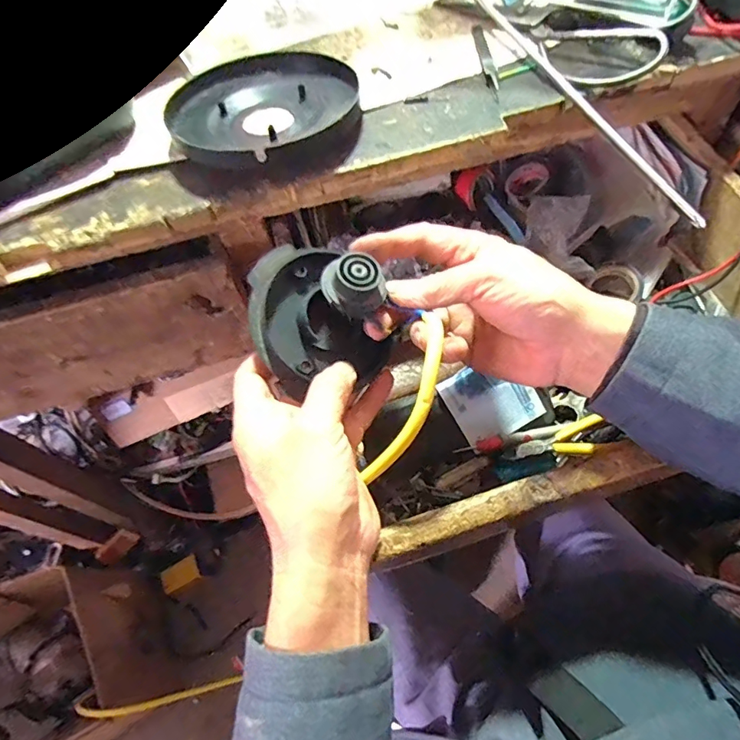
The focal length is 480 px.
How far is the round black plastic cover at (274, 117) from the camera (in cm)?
36.3
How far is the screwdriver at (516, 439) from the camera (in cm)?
39.6
